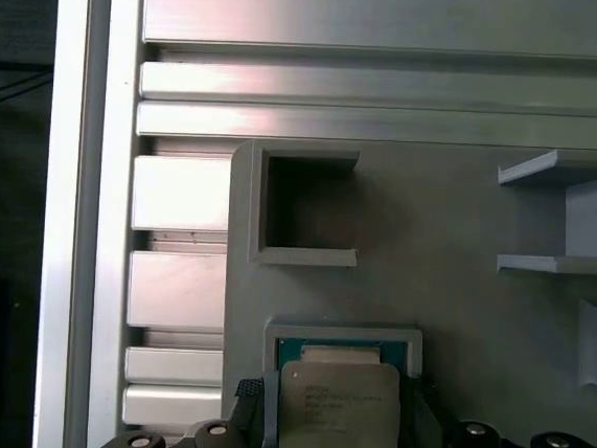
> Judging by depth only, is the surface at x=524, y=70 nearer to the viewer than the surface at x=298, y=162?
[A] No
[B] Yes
A
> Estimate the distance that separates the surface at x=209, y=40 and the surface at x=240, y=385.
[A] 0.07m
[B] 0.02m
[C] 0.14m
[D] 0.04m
C
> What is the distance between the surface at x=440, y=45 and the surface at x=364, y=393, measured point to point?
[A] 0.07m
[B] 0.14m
B
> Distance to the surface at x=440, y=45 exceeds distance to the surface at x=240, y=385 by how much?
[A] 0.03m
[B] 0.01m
A
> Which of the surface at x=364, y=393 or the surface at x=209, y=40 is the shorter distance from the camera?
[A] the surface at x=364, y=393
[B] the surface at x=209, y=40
A
